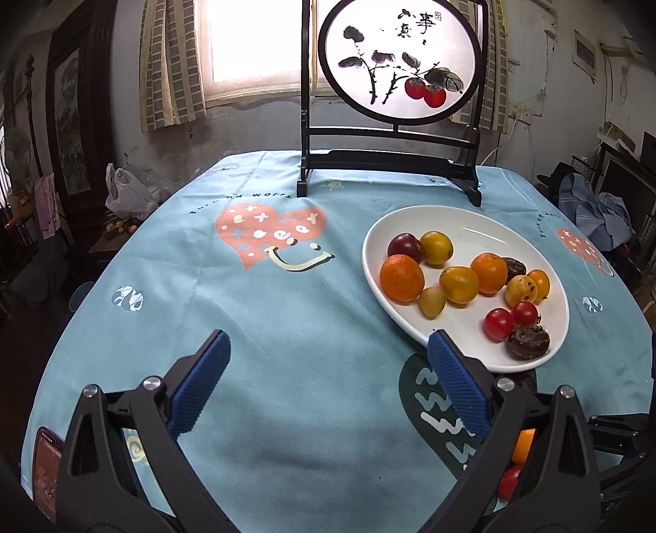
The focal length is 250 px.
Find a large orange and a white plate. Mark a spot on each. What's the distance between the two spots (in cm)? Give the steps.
Large orange: at (402, 276), depth ≈ 21.5 cm
White plate: at (474, 234), depth ≈ 31.9 cm
Offset in the image plane ≈ 15.6 cm
Depth offset = 31.9 − 21.5 = 10.4 cm
Total distance = √(offset in the image plane² + depth offset²) = √(15.6² + 10.4²) = 18.7 cm
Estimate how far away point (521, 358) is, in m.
0.160
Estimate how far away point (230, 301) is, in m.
0.233
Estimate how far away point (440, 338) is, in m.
0.100
